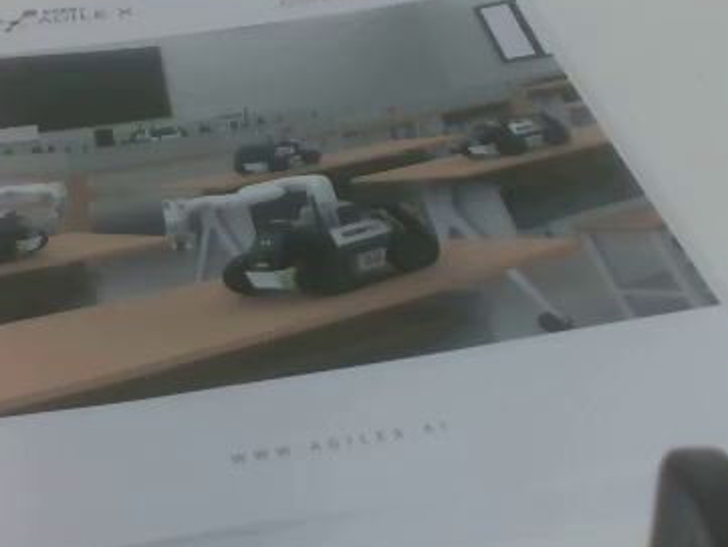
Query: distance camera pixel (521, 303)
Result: 34.2 cm
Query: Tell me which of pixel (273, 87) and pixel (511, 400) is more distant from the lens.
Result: pixel (273, 87)
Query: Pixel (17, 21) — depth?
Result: 48.9 cm
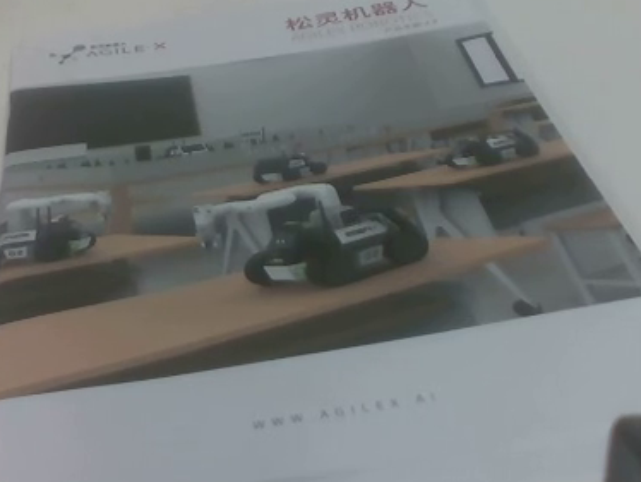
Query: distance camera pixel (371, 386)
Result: 31.0 cm
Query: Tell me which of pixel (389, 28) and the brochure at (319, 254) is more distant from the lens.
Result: pixel (389, 28)
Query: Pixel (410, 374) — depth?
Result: 31.3 cm
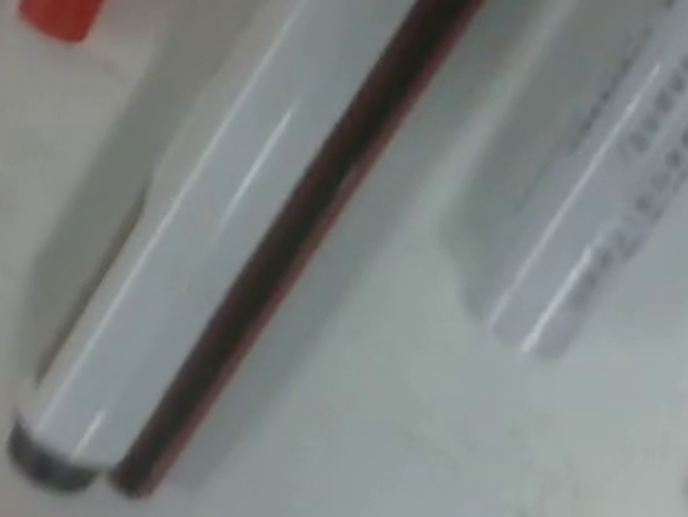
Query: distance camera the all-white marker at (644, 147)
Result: 16.6 cm
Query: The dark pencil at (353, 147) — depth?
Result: 17.1 cm
